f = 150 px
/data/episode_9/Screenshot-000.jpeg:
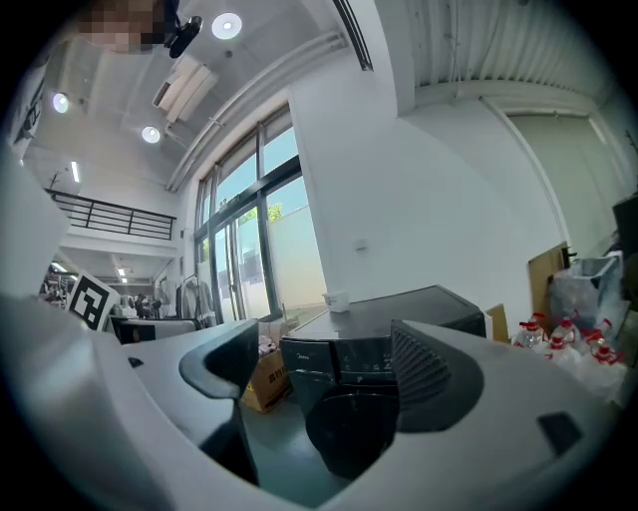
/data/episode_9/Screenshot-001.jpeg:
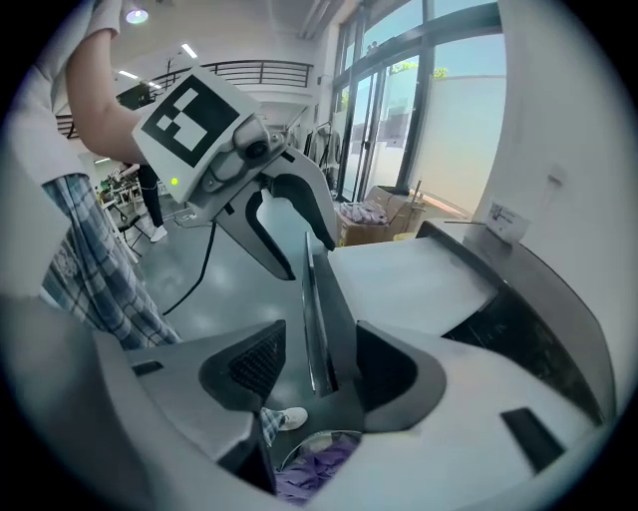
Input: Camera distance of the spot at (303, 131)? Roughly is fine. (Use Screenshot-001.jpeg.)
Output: 414cm.
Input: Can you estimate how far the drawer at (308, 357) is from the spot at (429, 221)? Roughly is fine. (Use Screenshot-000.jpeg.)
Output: 122cm.
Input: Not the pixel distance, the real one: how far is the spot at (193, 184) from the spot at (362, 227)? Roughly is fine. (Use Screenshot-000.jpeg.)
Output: 558cm.
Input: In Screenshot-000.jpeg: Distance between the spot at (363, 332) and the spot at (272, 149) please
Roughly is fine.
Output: 324cm.
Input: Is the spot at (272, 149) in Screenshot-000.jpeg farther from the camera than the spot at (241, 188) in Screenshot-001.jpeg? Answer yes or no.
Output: Yes.
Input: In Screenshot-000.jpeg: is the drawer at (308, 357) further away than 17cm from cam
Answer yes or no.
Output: Yes.
